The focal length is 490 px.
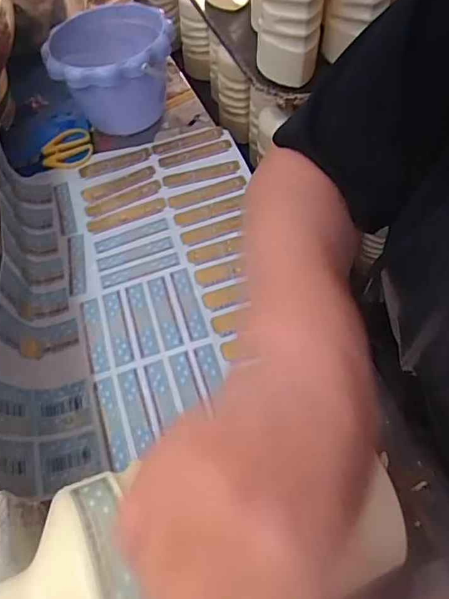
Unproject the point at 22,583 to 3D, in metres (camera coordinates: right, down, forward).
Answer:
(-0.092, 0.129, 0.230)

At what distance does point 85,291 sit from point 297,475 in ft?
1.257

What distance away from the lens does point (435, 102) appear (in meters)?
0.258

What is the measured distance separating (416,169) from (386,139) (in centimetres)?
2.5

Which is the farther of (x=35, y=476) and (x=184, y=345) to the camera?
(x=184, y=345)

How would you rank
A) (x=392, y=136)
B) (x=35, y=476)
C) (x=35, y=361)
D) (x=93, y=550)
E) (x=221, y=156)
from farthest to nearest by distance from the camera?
(x=221, y=156)
(x=35, y=361)
(x=35, y=476)
(x=392, y=136)
(x=93, y=550)

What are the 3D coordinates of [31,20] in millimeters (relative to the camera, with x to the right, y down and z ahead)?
(-285, -412, 696)

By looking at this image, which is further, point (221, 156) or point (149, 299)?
point (221, 156)

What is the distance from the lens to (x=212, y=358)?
45.0 centimetres

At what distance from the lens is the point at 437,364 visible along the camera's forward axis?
0.286 meters

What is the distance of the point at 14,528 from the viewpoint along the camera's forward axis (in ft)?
0.820

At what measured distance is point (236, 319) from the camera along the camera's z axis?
1.531ft

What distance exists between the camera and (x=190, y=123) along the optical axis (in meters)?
0.636

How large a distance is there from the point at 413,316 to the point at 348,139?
115 millimetres

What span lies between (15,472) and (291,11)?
536mm

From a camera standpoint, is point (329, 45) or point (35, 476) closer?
point (35, 476)

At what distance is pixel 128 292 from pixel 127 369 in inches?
3.38

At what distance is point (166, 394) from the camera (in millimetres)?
435

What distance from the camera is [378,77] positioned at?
0.279 m

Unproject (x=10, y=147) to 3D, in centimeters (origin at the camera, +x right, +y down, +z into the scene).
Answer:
(-27.4, -19.5, 61.1)

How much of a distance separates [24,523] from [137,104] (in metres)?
0.495

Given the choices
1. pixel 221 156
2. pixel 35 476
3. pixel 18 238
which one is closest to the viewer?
pixel 35 476

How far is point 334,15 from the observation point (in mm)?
592
